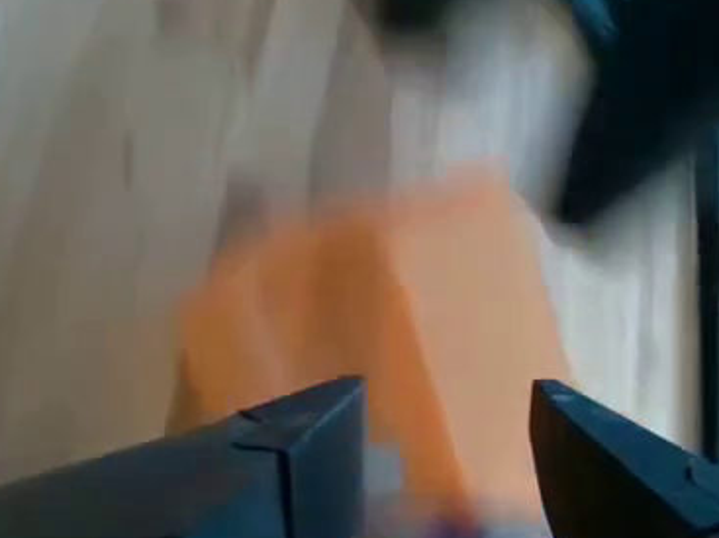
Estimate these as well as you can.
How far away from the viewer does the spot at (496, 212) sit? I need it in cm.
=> 34.4 cm.
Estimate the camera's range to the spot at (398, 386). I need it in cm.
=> 27.6 cm.
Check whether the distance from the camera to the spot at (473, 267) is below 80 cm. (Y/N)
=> Y.
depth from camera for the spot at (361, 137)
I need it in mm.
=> 289 mm.
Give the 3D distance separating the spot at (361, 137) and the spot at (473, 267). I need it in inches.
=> 3.5 in.
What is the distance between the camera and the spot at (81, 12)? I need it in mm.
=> 217 mm.
